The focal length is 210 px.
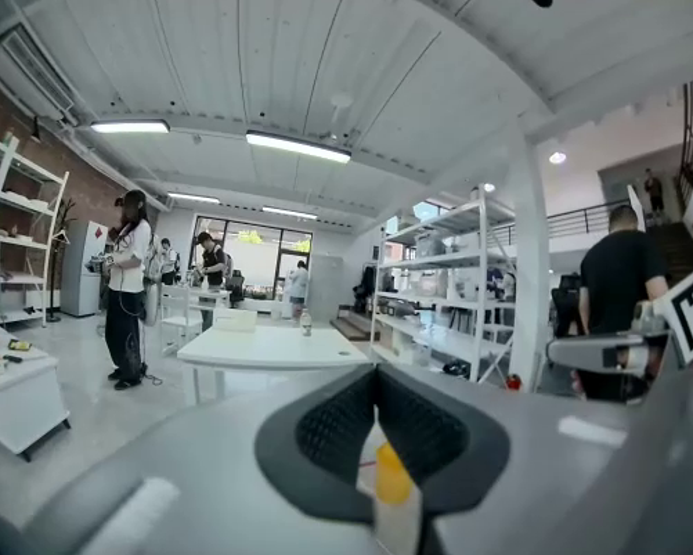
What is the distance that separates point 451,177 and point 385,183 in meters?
1.263

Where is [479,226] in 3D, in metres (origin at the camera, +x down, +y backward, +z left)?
(-0.559, -2.008, -1.474)

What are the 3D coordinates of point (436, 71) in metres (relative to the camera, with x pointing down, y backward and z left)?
(-1.705, -1.159, -0.702)

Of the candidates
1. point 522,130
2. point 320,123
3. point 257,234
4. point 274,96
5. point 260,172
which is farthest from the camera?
point 257,234

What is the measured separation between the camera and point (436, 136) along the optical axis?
6.538ft

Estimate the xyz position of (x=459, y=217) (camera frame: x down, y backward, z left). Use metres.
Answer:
(-0.588, -1.847, -1.127)

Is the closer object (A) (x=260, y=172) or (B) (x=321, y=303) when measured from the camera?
(A) (x=260, y=172)

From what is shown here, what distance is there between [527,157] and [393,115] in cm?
141.0

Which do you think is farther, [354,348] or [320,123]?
[320,123]

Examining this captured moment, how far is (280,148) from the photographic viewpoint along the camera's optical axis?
8.590 feet

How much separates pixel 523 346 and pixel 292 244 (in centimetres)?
496.2

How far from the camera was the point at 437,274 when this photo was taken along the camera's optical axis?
1.938 meters

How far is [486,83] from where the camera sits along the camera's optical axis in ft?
3.688

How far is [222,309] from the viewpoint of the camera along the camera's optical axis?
3.744 feet

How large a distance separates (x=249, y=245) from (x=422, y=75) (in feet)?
15.901

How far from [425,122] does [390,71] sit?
2.439 feet

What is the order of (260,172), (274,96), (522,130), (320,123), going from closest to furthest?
1. (522,130)
2. (274,96)
3. (320,123)
4. (260,172)

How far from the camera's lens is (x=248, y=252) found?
4917 mm

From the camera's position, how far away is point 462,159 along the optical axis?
216.5cm

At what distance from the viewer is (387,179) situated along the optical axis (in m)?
3.210

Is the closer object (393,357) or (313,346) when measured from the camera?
(313,346)

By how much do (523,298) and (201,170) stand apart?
199.84 inches

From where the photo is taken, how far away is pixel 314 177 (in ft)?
11.249
